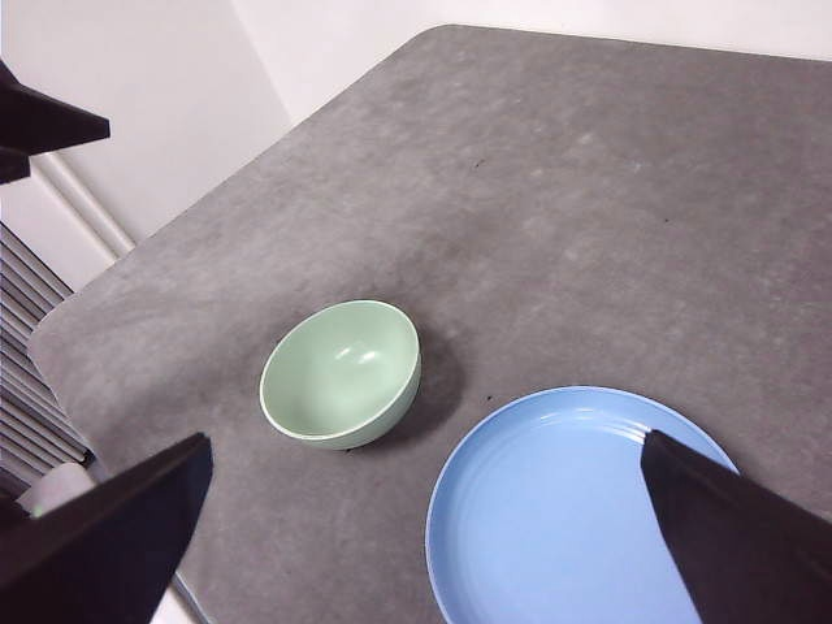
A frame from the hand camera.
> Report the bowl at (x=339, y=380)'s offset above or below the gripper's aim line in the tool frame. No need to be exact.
18cm down.
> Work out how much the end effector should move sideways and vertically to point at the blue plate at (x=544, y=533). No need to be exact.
8cm right, 20cm down.
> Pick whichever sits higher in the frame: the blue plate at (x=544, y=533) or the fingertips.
The fingertips.
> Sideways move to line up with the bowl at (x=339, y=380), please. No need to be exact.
8cm left.
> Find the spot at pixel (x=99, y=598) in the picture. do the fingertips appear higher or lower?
Higher.
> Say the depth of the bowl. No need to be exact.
About 53cm.
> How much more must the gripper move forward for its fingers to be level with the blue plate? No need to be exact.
About 20cm.
